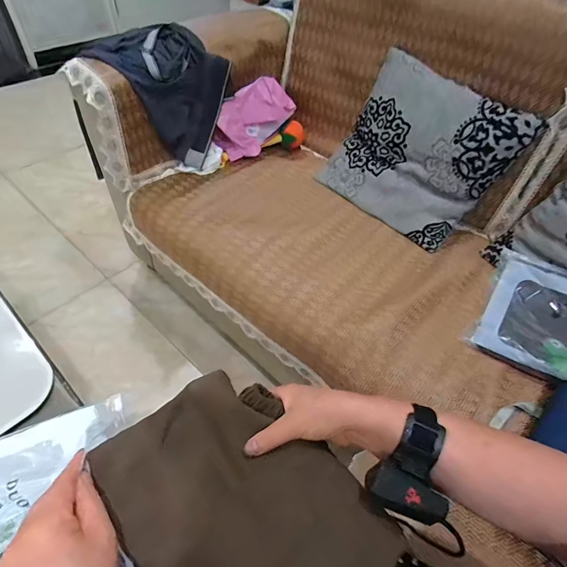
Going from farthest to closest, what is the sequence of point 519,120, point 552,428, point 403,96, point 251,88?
point 251,88 → point 403,96 → point 519,120 → point 552,428

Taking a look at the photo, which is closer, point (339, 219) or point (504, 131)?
point (504, 131)

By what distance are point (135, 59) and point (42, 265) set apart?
2.944 feet

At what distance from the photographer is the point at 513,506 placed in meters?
0.325

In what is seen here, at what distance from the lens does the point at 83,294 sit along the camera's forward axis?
3.917ft

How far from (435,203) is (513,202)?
173 mm

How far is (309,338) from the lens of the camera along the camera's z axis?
2.301ft

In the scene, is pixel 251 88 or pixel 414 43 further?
pixel 251 88

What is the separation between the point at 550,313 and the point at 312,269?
18.59 inches

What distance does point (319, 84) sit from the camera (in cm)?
102.7

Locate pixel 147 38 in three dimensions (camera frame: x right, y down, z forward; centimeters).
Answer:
(-29.8, -53.7, 81.2)

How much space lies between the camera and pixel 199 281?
875 mm

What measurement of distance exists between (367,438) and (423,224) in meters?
0.635

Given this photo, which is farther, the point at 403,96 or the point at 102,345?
the point at 102,345

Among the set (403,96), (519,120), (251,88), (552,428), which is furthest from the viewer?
(251,88)

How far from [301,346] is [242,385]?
0.387 m

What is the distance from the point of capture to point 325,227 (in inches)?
34.08

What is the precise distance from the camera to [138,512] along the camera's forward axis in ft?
1.076

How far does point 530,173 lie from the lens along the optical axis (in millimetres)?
780

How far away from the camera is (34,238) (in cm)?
137.1

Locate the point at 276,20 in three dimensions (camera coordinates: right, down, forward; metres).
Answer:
(-0.020, -0.734, 1.031)

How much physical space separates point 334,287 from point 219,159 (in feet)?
1.656

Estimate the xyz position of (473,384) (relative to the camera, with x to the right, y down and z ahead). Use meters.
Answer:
(0.317, 0.169, 0.617)
